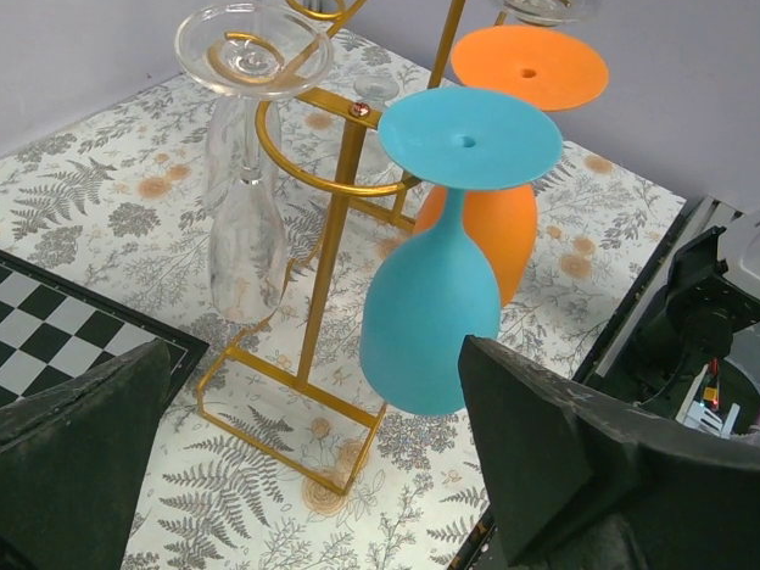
Question: How far is the gold rack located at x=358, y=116 in front of your fingers, counting only the gripper's forward direction? Use centimetres.
Answer: 12.1 centimetres

Question: how far left or right do the fingers have to go to be in line with the gold rack
Use centimetres.
Answer: Right: 1.9 centimetres

